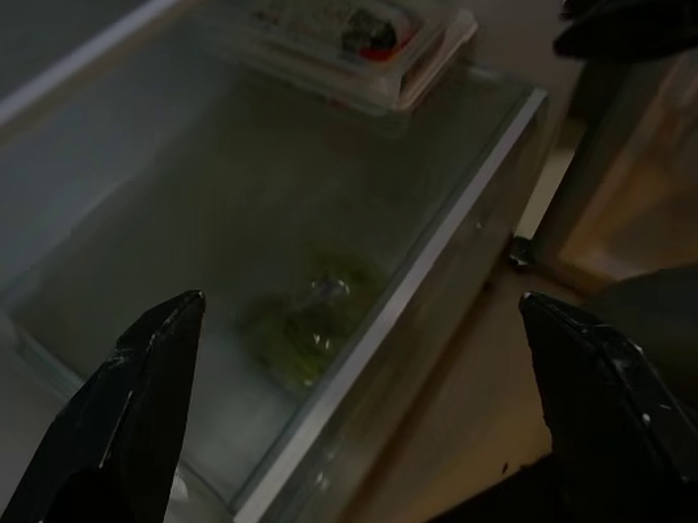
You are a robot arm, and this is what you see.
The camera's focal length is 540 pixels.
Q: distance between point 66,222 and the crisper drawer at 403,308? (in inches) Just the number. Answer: 12.2
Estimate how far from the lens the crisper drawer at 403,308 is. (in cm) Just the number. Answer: 40.5
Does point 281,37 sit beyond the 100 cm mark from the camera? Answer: No
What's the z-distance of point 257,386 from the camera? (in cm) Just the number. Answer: 43.3
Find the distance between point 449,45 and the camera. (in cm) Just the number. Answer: 49.3
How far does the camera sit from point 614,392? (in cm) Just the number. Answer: 7.8
